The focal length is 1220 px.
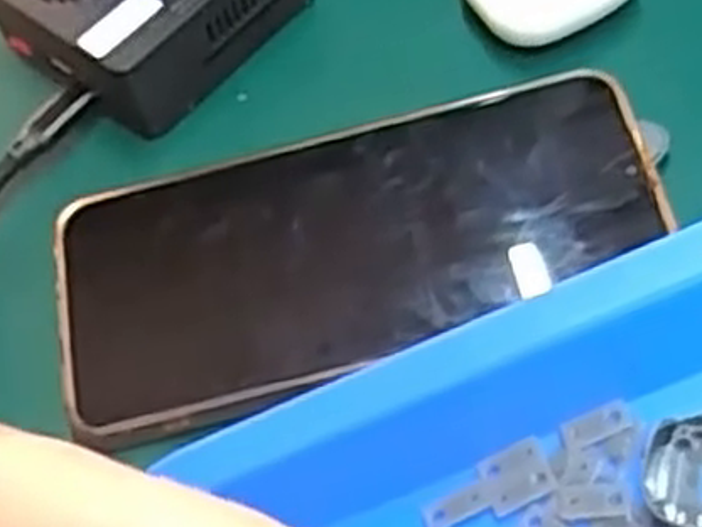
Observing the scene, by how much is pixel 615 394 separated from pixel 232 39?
0.178 metres

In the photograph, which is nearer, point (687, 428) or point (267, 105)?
point (687, 428)

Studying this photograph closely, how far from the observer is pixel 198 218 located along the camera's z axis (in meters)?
0.346

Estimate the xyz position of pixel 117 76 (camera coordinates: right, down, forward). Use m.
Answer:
(-0.067, -0.054, 0.359)

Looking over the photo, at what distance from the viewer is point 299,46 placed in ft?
1.290

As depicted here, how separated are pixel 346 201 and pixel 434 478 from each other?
9.5 centimetres

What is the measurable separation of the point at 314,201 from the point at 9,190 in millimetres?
94

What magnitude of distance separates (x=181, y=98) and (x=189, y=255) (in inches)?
2.40

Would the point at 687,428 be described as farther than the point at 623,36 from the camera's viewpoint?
No

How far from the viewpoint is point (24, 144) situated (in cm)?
37.0

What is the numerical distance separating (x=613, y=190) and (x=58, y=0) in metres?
0.176

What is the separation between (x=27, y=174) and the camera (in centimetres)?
37.3

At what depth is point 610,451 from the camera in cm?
26.7

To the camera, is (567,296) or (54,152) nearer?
(567,296)

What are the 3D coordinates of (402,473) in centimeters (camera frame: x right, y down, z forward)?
(1.2, 4.8, 27.7)

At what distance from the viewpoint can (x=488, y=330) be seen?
0.264 metres

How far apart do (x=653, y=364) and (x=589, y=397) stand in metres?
0.016

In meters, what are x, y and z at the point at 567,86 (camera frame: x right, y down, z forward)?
(0.062, -0.051, 0.347)

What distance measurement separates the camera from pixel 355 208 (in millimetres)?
340

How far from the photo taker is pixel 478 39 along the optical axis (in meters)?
0.383

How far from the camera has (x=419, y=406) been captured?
0.267m
